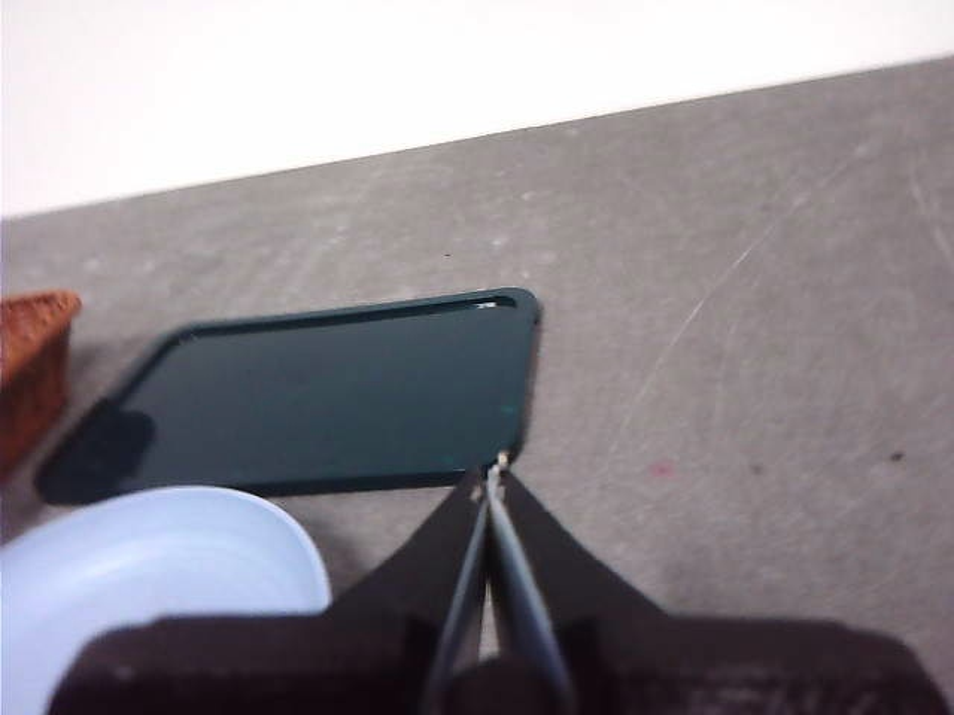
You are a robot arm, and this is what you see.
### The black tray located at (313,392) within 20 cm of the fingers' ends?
No

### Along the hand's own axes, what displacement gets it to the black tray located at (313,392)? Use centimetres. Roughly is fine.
10 left, 8 down, 24 forward

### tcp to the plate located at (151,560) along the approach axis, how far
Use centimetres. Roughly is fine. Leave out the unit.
14

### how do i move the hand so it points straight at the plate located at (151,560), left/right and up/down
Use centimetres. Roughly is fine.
15 left, 12 down

